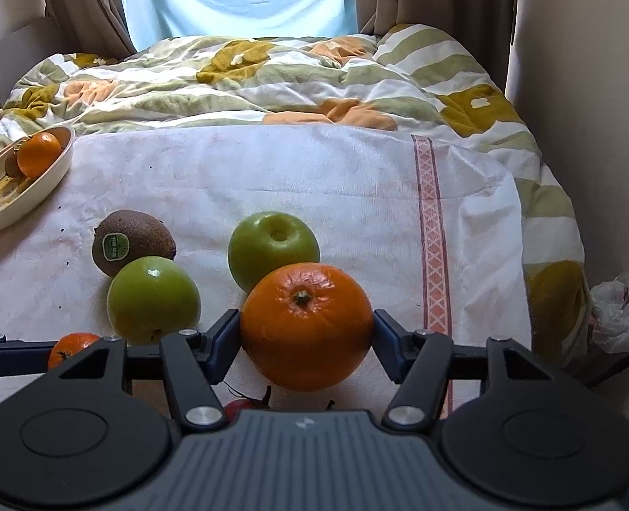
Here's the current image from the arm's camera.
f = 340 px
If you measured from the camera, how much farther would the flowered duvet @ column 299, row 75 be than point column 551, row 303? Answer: 365 millimeters
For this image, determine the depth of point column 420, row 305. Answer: 204 millimeters
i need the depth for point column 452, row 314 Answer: 199 millimeters
